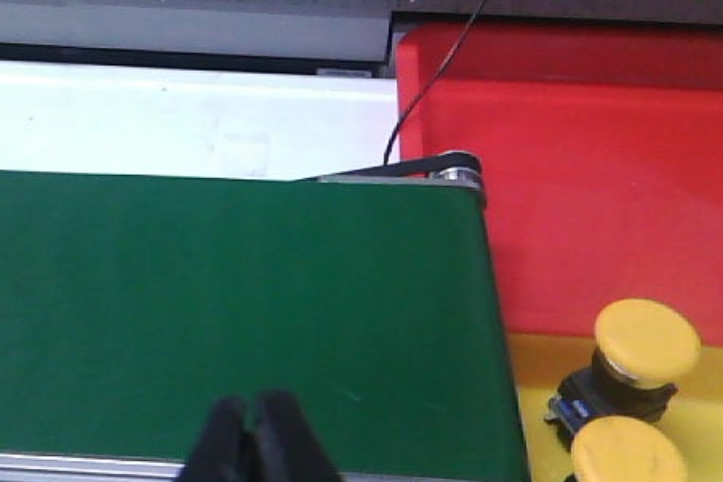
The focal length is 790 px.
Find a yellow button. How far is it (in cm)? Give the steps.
Pixel: (629, 468)
Opposite edges: (577, 479), (682, 458)
Size in pixels = sqrt((682 - 577)^2 + (479 - 458)^2) = 107 px
Physical size: about 3.6 cm
Depth = focal length * physical size / size in pixels = 790 * 3.6 / 107 = 26.6 cm
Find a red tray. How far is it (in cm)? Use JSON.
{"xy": [618, 138], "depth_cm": 49.5}
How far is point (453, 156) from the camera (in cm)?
38.5
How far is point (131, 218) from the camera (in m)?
0.361
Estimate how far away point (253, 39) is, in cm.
54.3
